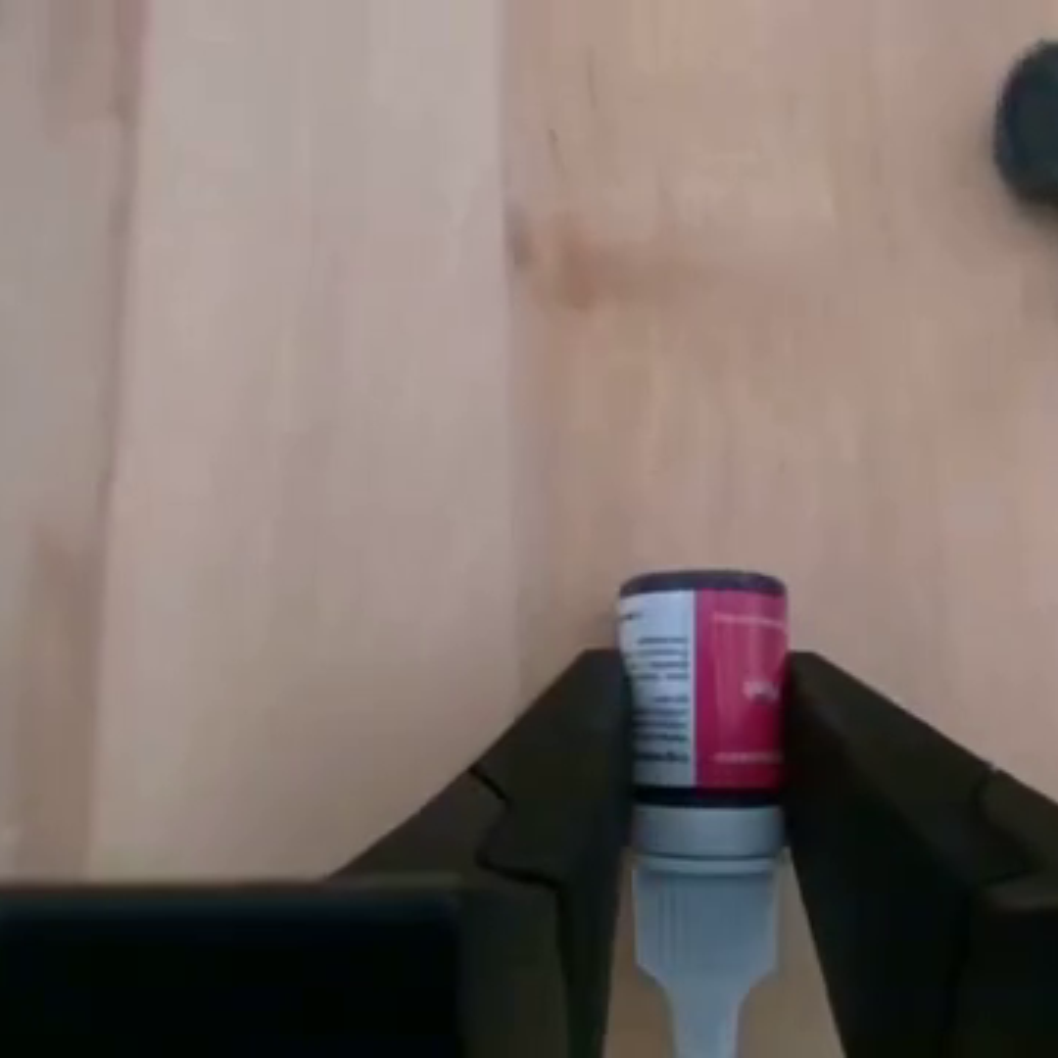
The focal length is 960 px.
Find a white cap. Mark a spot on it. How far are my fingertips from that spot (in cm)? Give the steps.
Where the fingertips would meet: pixel (704, 703), depth ≈ 11.0 cm
White cap: pixel (703, 897), depth ≈ 9.0 cm
Ahead = object depth - fingertip depth = 9.0 - 11.0 = -2.0 cm
Right of the fingertips ≈ -0.2 cm
Down from the fingertips ≈ 1.5 cm
Straight-line distance = √(ahead² + right² + down²) = √((-2.0)² + (-0.2)² + 1.5²) = 2.5 cm
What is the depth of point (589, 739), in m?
0.082
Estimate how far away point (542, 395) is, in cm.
11.3
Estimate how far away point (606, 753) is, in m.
0.082
